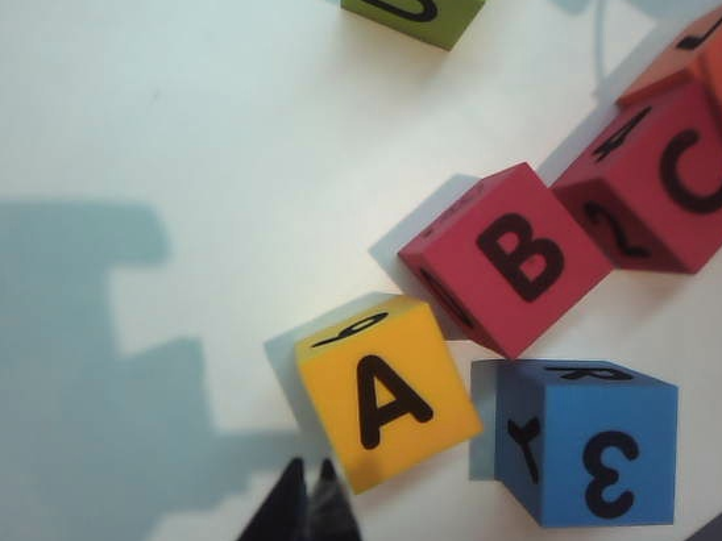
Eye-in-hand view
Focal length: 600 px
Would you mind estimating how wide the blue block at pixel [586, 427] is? 0.067 m
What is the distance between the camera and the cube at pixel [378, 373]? 0.202 m
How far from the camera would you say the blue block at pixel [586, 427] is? 0.211 m
